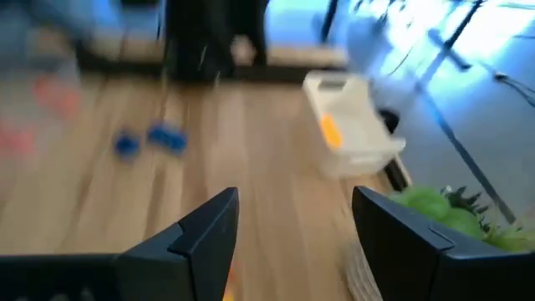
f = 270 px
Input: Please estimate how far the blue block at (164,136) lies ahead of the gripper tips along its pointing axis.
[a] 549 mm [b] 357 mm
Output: b
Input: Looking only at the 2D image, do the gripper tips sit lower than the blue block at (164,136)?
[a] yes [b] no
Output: a
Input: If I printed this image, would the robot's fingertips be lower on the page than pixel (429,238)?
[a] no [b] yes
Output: a
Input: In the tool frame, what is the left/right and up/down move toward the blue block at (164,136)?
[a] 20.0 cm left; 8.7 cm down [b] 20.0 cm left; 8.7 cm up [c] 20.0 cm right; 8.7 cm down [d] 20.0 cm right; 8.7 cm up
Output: a
